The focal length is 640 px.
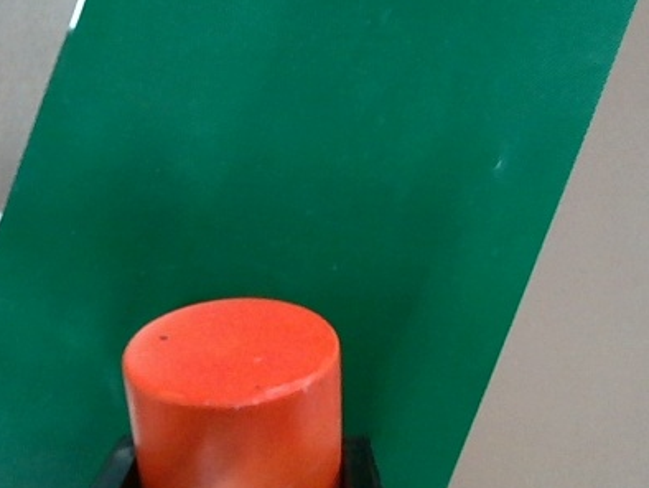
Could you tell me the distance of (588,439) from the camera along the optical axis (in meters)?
0.298

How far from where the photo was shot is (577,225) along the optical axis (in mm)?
282

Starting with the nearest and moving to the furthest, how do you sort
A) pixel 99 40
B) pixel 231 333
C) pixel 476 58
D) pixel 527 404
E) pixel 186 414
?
1. pixel 186 414
2. pixel 231 333
3. pixel 99 40
4. pixel 476 58
5. pixel 527 404

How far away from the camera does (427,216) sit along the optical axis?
7.27 inches

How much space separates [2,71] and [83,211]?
0.300 feet

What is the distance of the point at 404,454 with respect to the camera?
193mm

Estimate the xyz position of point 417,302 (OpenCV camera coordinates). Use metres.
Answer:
(0.027, 0.017, 0.188)

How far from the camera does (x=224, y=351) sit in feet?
0.423

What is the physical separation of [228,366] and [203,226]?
2.23 inches

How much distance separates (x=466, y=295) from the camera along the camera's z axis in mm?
191

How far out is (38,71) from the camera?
0.721 feet

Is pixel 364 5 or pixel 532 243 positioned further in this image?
pixel 532 243

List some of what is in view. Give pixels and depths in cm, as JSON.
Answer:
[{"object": "orange cylinder", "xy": [231, 403], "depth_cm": 11.3}, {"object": "belt", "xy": [379, 155], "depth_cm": 17.9}]

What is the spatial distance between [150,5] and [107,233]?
2.35 inches

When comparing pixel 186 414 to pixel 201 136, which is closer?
pixel 186 414

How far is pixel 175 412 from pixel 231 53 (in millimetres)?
95

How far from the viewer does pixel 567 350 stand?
0.950 feet

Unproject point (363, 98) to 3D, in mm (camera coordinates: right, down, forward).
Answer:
(10, -40, 175)
